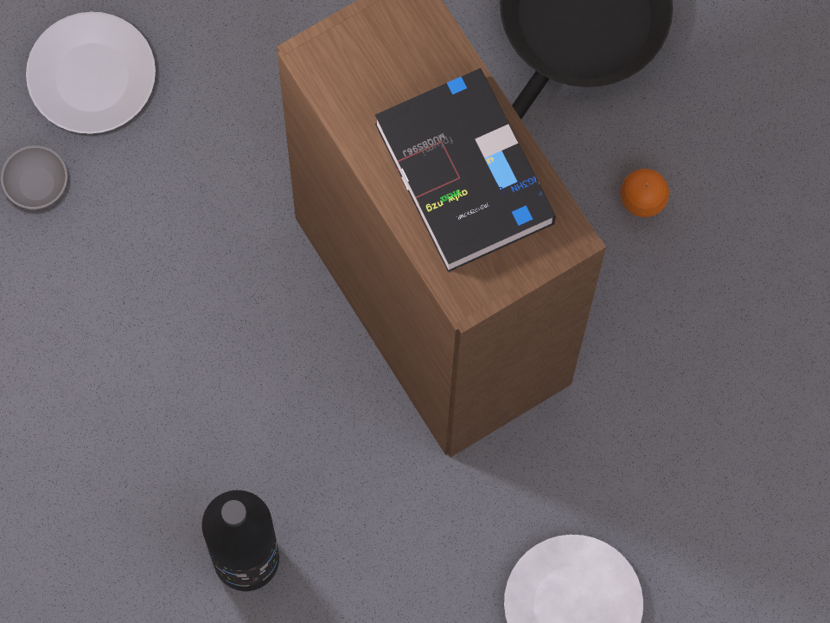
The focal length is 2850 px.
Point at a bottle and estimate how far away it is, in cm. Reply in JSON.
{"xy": [241, 540], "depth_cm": 352.0}
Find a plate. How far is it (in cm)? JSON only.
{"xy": [90, 73], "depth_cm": 395.7}
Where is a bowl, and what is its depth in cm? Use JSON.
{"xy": [34, 177], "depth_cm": 391.6}
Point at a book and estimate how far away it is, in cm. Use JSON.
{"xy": [464, 170], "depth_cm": 321.6}
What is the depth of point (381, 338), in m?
3.774
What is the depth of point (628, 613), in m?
3.751
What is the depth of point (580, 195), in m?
3.919
